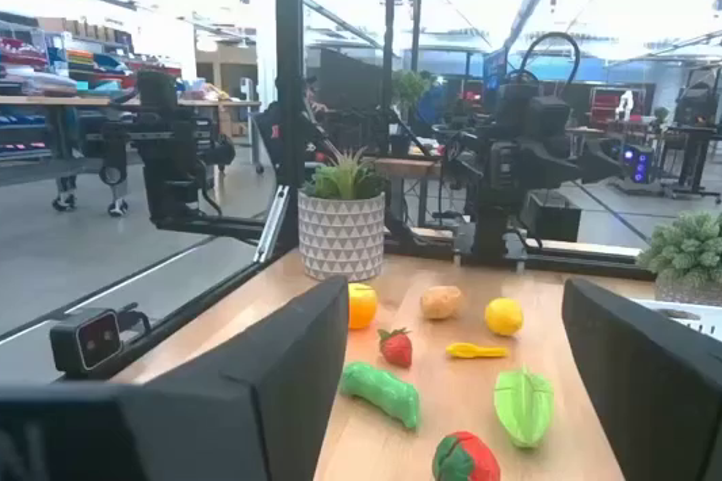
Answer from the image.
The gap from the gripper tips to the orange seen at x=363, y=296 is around 0.41 meters.
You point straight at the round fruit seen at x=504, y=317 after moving 0.10 meters to the right and 0.21 meters down.
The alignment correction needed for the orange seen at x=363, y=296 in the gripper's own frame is 0.07 meters to the left and 0.19 meters down.
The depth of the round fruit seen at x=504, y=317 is 0.51 meters.
